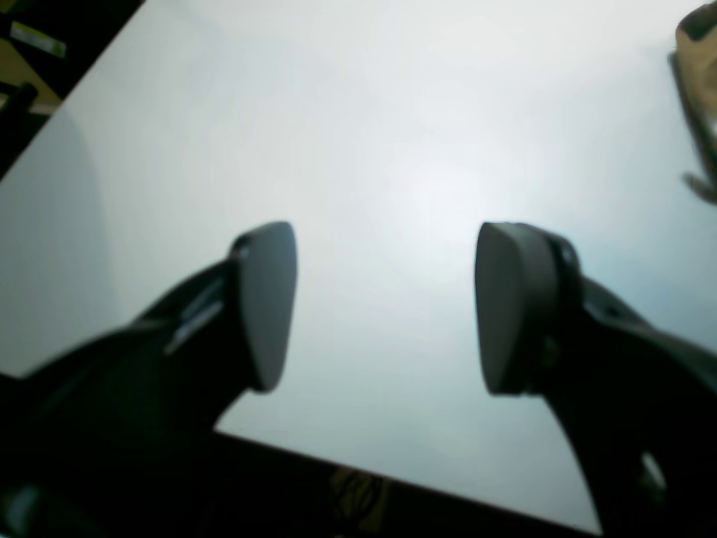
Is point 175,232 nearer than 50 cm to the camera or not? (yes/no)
Yes.
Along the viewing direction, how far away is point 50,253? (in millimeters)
273
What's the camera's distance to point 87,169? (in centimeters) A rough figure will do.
30
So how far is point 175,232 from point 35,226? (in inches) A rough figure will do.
4
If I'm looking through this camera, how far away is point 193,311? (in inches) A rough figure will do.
3
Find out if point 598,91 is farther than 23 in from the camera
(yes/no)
No.
